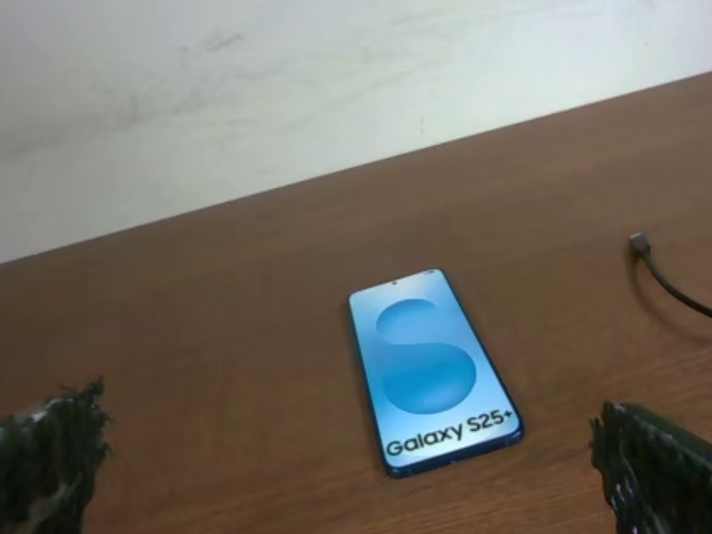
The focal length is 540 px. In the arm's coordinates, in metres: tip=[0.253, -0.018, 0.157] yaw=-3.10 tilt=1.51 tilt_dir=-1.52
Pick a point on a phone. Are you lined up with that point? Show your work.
Phone: pixel (445, 410)
Going straight down, the gripper lands: below the image
Offset right in the image ~ 0.008 m
Offset up in the image ~ 0.144 m
Image right, in the arm's axes = (cos(yaw), sin(yaw)) = (cos(-3.10), sin(-3.10)) = (-0.999, -0.042)
Image up, in the arm's axes = (-sin(yaw), cos(yaw)) = (0.042, -0.999)
Move = offset right * image right + offset up * image up = 0.008 * (-0.999, -0.042) + 0.144 * (0.042, -0.999) = (-0.002, -0.144) m
Target = tip + move = (0.253, -0.018) + (-0.002, -0.144) = (0.251, -0.162) m
Length of the move = sqrt((-0.002)**2 + (-0.144)**2) = 0.144 m
Lined up (within 0.02 m)? 0.144 >= 0.02, so no
